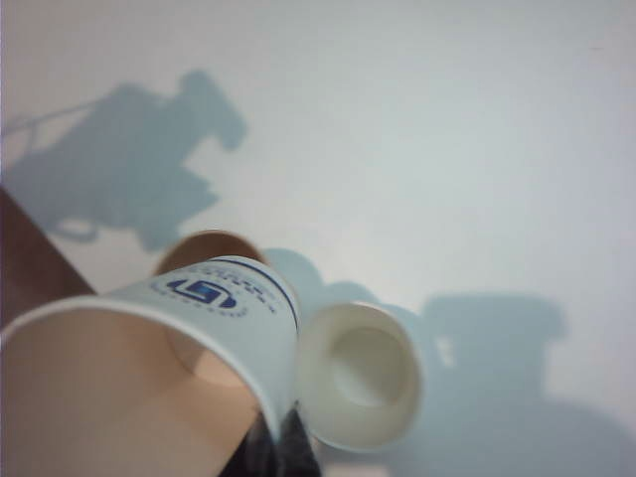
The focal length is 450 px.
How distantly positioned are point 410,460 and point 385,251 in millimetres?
140

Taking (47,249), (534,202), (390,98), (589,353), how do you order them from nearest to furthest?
(589,353)
(534,202)
(390,98)
(47,249)

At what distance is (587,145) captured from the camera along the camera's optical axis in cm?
32.2

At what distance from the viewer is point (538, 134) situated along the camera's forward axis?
0.330 metres

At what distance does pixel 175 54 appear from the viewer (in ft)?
1.356

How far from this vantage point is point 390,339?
316mm

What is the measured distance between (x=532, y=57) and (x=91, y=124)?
377 millimetres

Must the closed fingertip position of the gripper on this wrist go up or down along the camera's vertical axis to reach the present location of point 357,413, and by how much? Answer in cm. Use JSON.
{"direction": "down", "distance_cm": 7.8}

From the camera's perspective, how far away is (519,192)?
0.323m

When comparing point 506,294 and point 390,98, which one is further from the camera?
point 390,98

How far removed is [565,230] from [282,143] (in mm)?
220

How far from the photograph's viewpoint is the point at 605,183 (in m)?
0.313

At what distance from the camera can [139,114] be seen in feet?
1.329

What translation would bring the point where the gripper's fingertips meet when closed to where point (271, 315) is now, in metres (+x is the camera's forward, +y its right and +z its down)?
(0.043, -0.007, -0.013)

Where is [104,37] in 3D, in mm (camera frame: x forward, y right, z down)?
(435, -210, -191)

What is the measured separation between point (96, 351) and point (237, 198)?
0.776 ft

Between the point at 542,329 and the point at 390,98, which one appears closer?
the point at 542,329

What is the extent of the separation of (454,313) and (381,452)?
0.105 meters

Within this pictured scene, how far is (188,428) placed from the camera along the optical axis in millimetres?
150

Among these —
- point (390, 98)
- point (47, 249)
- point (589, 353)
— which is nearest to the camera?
point (589, 353)

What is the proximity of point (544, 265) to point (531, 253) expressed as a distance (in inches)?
0.44

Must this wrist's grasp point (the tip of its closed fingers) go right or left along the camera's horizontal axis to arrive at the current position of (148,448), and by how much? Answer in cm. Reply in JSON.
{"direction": "left", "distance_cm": 4.4}

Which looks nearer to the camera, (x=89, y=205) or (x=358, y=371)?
(x=358, y=371)

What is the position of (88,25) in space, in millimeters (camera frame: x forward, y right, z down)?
(443, -229, -207)

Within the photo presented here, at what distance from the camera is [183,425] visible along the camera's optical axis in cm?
15.1

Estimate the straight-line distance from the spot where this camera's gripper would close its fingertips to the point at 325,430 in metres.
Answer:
0.157

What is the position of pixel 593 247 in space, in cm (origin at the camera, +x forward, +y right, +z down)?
(30.5, 18.1, 0.7)
